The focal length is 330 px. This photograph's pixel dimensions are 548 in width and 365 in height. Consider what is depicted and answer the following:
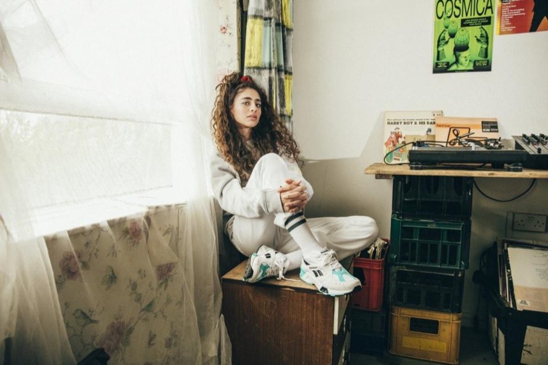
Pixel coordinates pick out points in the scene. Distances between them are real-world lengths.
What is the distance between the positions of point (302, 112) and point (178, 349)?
4.79 feet

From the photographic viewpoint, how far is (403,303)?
154cm

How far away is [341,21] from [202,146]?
125 cm

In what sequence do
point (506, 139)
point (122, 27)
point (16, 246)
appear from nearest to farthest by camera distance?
point (16, 246) < point (122, 27) < point (506, 139)

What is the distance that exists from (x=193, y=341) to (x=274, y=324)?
0.29 meters

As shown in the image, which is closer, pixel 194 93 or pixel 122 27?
pixel 122 27

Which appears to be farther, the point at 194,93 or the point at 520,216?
the point at 520,216

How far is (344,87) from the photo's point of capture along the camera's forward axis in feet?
6.47

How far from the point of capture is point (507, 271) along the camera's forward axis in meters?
1.50

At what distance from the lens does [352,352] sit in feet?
5.26

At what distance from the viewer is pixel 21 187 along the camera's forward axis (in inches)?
26.9

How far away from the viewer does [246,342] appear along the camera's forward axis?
1.27 m

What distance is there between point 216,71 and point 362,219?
916 millimetres

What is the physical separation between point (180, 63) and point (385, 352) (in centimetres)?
156

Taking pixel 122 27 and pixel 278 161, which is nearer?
pixel 122 27

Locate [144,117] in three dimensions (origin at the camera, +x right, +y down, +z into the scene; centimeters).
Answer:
(-39, -20, 100)

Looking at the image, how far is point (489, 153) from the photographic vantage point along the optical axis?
1326 millimetres

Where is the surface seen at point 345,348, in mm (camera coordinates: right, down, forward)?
(301, 700, 1404)

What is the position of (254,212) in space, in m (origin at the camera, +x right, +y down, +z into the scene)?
(-0.08, 0.12, 1.30)

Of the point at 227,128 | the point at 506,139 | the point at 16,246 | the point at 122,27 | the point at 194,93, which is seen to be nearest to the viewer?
the point at 16,246

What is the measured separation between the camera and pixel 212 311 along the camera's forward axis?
4.09ft

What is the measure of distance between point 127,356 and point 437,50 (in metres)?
1.98

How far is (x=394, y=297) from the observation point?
5.06 feet
